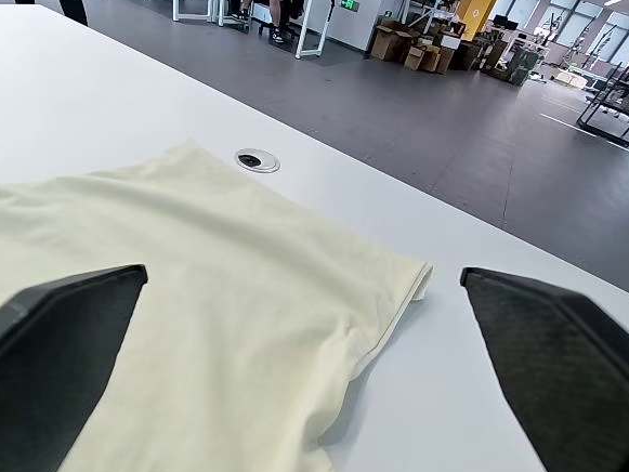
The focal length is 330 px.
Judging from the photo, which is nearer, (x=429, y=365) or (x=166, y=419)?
(x=166, y=419)

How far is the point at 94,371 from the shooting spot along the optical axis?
73mm

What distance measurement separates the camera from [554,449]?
6.1 centimetres

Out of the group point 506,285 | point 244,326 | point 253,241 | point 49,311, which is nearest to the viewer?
point 49,311

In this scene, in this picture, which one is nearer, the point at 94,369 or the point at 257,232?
the point at 94,369

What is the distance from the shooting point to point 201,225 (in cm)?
30.4

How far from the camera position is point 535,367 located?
68mm

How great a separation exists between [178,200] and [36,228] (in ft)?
0.364

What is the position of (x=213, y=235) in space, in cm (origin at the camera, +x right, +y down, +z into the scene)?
(-9.2, 0.0, 29.8)

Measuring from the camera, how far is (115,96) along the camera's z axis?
0.464m

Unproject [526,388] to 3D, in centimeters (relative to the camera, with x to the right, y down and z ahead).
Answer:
(4.6, 3.3, 7.1)

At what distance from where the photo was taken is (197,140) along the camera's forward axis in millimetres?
429

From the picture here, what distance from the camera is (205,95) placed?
550mm

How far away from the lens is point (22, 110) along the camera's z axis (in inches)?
14.87

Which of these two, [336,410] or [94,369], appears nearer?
[94,369]

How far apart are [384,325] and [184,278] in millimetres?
162

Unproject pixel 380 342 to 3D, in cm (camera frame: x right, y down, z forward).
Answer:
(5.1, 8.2, 24.9)

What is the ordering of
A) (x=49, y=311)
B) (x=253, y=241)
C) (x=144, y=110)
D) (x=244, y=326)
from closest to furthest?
(x=49, y=311) → (x=244, y=326) → (x=253, y=241) → (x=144, y=110)

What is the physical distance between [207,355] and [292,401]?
0.062 m

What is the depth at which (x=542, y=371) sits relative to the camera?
0.066 m

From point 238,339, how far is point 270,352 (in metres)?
0.023

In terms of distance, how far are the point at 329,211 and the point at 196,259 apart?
0.164m

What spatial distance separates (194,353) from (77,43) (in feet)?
2.176
